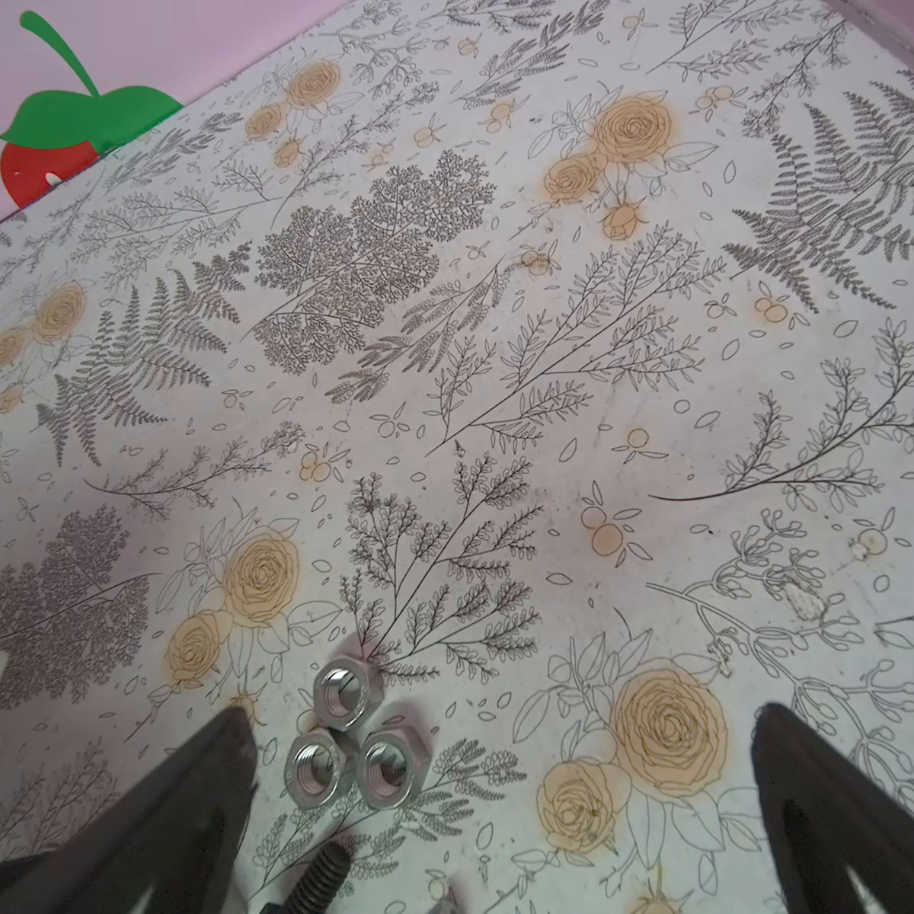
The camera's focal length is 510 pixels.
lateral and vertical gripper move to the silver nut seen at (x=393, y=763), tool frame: left 4.3cm, then down 10.0cm
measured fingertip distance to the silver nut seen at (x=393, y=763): 12.5cm
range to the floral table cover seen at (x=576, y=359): 23.8cm
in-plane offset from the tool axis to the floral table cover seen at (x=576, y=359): right 3.2cm, then up 1.6cm
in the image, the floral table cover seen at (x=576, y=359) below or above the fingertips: above
